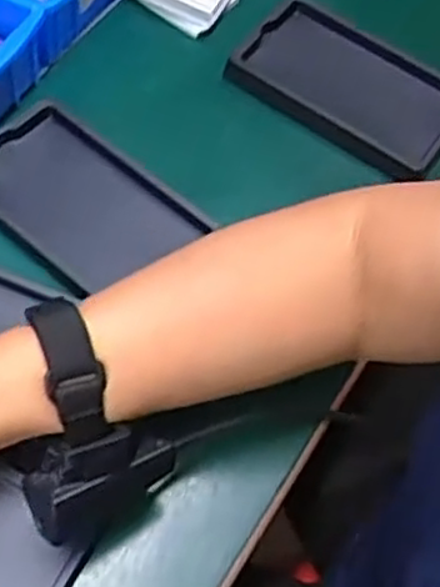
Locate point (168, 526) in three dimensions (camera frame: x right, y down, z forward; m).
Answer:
(-0.029, 0.127, 0.461)

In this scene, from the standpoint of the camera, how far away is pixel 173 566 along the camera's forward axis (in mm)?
448

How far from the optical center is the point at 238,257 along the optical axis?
1.359 feet

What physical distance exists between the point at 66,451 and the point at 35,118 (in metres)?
0.270

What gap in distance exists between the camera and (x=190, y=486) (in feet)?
1.547

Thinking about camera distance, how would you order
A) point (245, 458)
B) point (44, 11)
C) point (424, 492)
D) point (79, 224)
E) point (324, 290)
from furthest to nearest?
point (79, 224), point (44, 11), point (245, 458), point (324, 290), point (424, 492)

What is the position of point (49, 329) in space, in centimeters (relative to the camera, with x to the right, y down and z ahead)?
(-7.9, 1.6, 38.7)

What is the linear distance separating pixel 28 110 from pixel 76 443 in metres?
0.269

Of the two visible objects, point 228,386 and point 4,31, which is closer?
point 228,386

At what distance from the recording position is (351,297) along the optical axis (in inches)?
15.70

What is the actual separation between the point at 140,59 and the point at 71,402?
1.142 feet

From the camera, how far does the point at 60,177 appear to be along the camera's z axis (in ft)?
1.934

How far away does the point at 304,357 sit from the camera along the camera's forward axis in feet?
1.359

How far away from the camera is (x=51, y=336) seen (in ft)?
1.265

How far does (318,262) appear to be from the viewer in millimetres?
405

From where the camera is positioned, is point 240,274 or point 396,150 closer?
point 240,274

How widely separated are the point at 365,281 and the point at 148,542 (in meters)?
0.186

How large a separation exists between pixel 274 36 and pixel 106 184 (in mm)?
166

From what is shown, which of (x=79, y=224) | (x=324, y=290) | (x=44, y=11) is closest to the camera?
(x=324, y=290)

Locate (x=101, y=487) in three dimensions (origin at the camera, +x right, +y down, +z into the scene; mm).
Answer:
(-55, 91, 393)

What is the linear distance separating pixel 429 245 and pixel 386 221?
26 mm

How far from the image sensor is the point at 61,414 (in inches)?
15.05

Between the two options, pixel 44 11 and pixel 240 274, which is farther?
pixel 44 11
